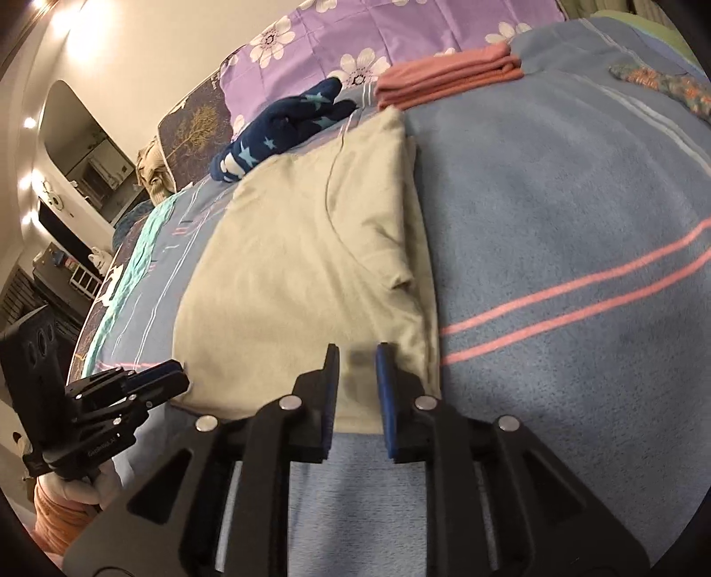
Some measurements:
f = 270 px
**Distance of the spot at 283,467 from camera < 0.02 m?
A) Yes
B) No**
B

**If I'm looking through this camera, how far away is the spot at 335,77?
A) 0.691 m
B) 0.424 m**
B

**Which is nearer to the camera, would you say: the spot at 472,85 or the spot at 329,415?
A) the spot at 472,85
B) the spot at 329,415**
B

